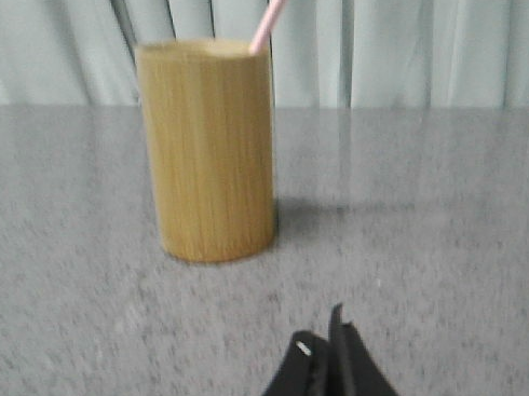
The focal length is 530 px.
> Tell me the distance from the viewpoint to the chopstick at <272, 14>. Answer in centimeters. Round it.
33
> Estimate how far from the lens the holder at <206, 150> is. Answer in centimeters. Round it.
32
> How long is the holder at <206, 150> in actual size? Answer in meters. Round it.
0.15
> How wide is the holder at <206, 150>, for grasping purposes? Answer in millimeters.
76
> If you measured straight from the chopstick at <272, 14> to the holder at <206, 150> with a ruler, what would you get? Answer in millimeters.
93
